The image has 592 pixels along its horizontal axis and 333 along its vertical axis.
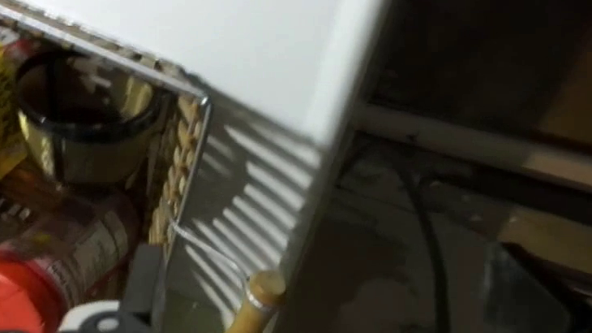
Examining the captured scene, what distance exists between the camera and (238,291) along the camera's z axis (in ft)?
1.582

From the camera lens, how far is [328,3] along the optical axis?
35.5cm

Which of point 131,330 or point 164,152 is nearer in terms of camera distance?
point 131,330

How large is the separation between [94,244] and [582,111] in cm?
75.0

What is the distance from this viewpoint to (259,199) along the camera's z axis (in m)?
0.431

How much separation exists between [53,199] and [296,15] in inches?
9.87

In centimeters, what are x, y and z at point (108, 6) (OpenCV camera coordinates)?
(-12.5, -10.7, 38.8)

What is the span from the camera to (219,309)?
0.499 m

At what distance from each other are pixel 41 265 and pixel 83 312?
45 millimetres

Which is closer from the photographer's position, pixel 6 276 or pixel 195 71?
pixel 6 276

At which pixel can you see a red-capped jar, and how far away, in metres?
(48,270), 0.360 metres

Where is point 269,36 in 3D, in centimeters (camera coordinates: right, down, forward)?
(-1.7, -8.0, 37.1)

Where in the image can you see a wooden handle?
(248,322)

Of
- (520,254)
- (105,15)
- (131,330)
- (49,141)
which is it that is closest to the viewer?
(131,330)

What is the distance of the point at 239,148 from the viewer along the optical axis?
0.415 meters

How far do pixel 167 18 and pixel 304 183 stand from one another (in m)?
0.143

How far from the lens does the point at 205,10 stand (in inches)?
14.65

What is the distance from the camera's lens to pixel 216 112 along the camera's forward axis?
40.6 centimetres

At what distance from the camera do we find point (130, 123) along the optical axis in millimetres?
339
